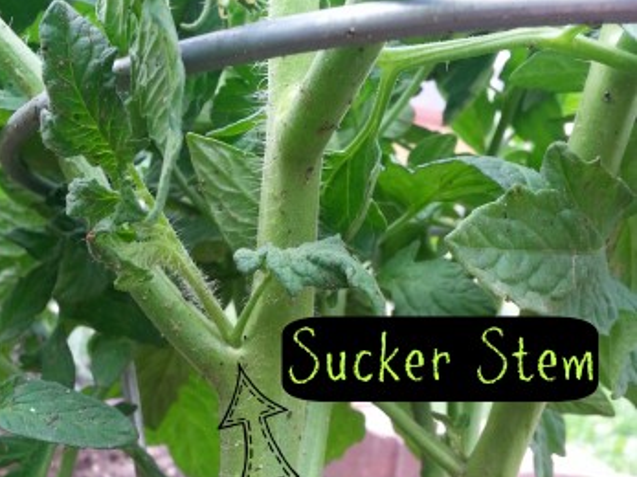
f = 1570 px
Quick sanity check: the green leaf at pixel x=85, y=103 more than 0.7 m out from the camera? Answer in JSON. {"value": false}
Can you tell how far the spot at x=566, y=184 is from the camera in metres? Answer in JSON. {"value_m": 0.318}
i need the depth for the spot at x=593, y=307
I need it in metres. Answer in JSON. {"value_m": 0.316}
